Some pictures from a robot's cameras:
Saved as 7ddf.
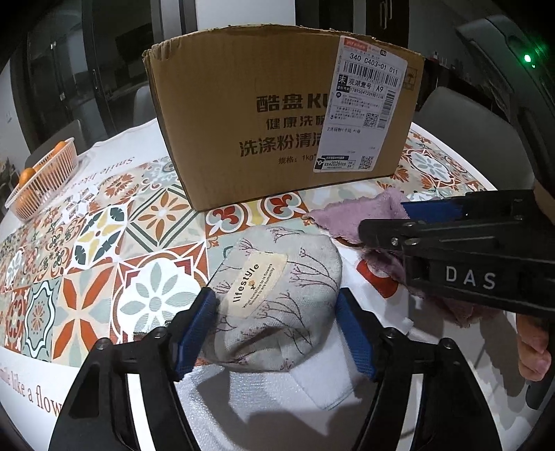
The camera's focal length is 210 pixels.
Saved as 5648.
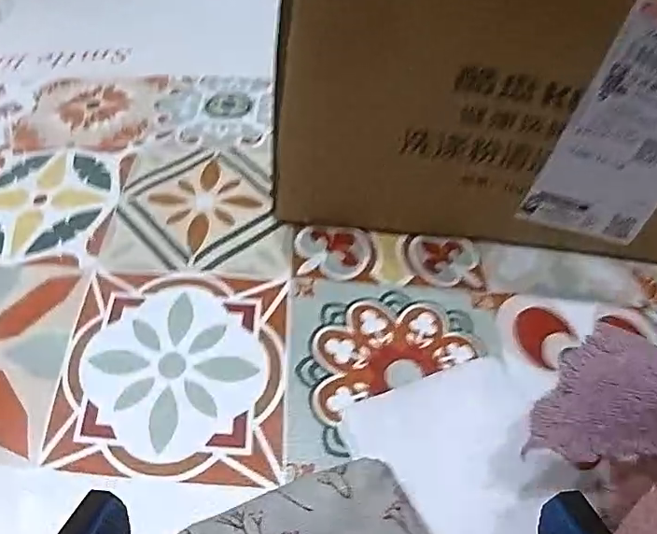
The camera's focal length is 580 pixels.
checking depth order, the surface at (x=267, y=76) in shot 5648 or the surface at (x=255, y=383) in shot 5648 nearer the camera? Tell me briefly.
That's the surface at (x=255, y=383) in shot 5648.
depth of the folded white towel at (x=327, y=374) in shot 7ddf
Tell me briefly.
It's 10 centimeters away.
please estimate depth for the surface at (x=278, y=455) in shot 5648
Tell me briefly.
19 centimeters.
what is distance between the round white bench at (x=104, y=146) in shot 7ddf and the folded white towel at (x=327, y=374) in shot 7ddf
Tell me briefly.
Best guess: 63 centimeters.
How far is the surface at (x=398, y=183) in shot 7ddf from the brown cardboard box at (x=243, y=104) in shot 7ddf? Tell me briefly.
It's about 19 centimeters.
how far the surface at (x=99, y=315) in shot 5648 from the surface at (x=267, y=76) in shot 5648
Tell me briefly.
~22 centimeters
